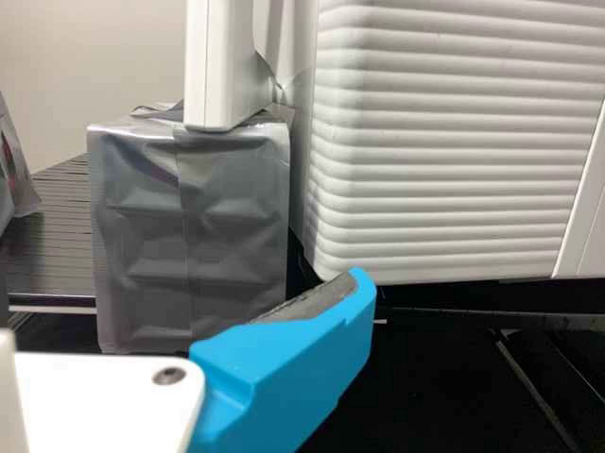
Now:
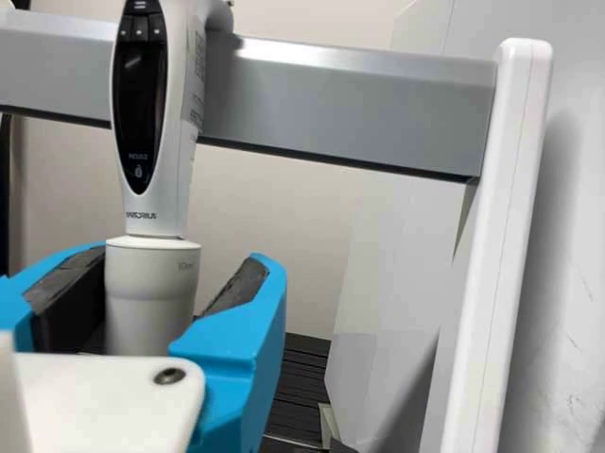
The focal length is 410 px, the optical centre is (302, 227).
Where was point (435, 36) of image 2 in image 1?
out of view
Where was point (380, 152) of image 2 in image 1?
out of view
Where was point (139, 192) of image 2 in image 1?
out of view
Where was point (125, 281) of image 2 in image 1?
out of view
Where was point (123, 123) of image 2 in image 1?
out of view
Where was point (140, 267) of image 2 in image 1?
out of view
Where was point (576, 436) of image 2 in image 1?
out of view
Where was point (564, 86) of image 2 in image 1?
out of view
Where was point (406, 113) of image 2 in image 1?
out of view
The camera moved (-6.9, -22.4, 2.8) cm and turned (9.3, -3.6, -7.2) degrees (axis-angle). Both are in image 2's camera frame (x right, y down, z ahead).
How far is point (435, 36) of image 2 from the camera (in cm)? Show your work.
In image 1: out of view, so can't triangulate
Estimated depth ≈ 32.9 cm
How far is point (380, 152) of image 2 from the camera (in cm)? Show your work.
In image 1: out of view, so can't triangulate
Estimated depth ≈ 17.4 cm
